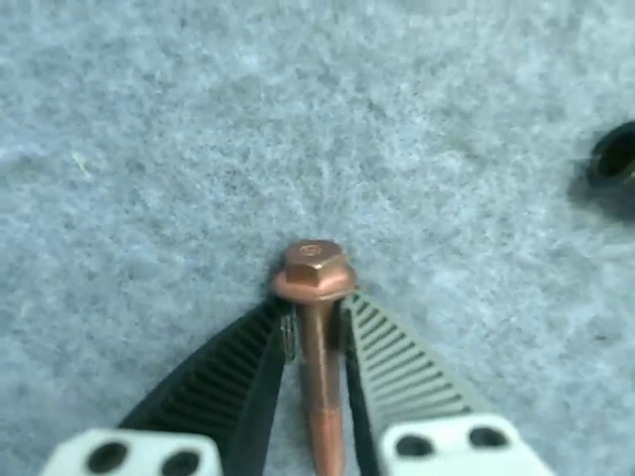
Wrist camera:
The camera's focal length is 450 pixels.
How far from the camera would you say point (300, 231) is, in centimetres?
Approximately 11.5 centimetres
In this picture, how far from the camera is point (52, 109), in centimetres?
Approximately 10.1 centimetres
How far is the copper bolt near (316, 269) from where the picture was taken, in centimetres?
Approximately 10.6 centimetres
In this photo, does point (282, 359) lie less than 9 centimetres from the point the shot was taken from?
No
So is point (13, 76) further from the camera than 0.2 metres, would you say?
No
